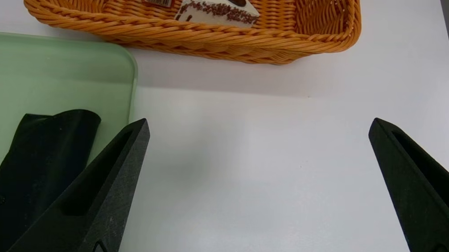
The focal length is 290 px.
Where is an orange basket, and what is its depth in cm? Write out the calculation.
Location: (213, 41)
Edges: (39, 21), (361, 21)
Span in the image = 361 - 39 = 322 px
Physical span: about 28.0 cm
Distance = focal length * physical span / span in the image = 290 * 28.0 / 322 = 25.2 cm
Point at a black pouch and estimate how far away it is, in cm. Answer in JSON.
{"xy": [25, 179], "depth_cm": 23.6}
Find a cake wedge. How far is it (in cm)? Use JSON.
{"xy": [217, 10], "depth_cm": 26.8}
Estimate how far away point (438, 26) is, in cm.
40.6
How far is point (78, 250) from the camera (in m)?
0.06
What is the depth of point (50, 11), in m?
0.23
